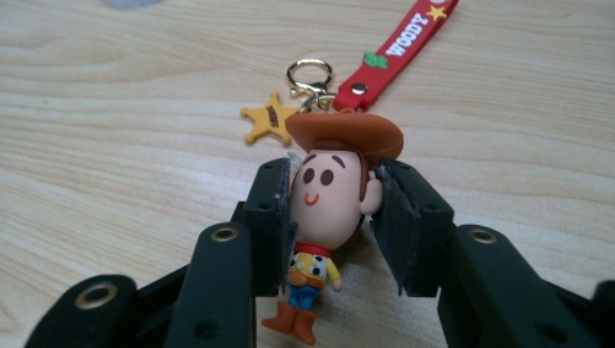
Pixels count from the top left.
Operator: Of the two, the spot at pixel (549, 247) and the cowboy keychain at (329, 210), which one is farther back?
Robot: spot at pixel (549, 247)
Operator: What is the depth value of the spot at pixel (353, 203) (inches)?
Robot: 3.5
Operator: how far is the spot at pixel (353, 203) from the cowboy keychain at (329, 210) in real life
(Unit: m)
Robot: 0.007
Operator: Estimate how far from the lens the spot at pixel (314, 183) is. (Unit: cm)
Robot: 8.9
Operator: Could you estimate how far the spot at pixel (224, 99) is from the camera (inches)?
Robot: 6.1
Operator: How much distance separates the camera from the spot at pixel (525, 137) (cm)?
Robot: 13.8
